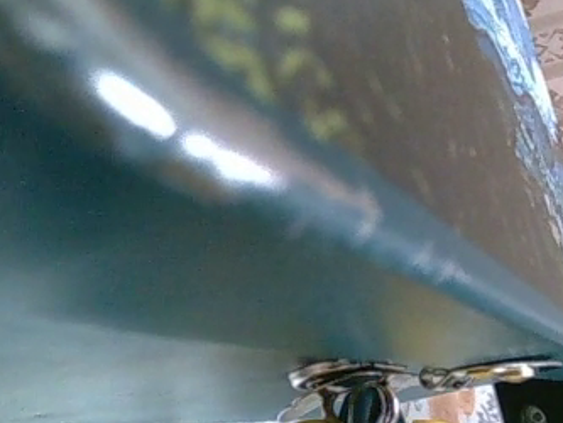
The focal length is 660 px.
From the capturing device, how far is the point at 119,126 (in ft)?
0.10

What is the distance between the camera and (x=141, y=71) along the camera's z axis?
3.1 cm

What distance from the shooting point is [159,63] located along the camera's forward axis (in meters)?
0.03

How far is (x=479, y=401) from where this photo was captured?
337 mm

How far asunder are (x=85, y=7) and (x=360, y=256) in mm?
23

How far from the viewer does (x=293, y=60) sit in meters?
0.04

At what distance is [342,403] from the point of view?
0.08m

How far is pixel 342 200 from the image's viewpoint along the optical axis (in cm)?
4.0

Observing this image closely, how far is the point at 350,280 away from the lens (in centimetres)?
4.8

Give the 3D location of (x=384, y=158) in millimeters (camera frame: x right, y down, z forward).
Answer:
(8, -4, 48)

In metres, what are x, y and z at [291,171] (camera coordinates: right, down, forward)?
(0.001, -0.002, 0.037)

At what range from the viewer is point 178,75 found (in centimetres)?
3.2

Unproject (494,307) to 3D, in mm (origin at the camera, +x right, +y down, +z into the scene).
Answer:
(20, 9, 61)
